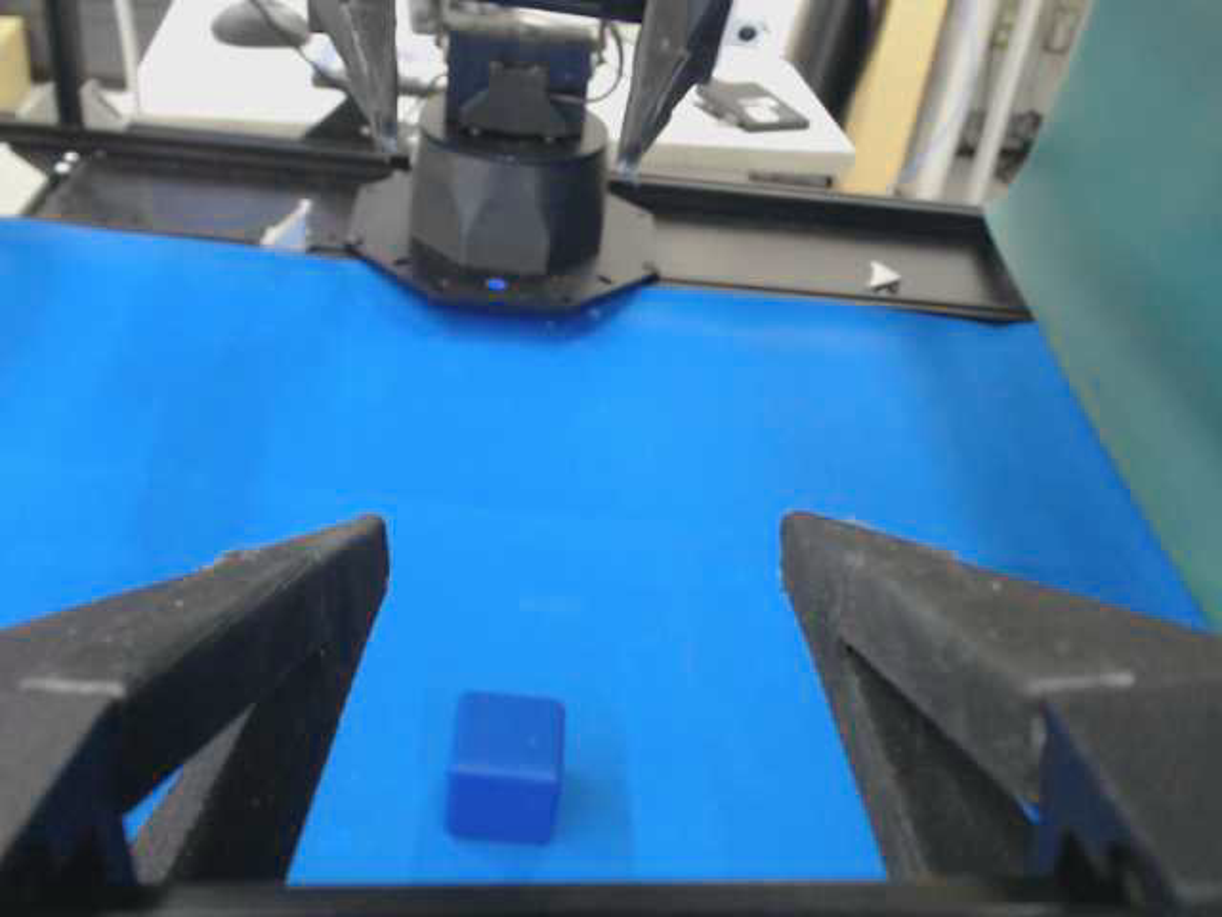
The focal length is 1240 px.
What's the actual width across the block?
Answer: 4 centimeters.
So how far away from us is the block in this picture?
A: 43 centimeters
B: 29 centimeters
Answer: A
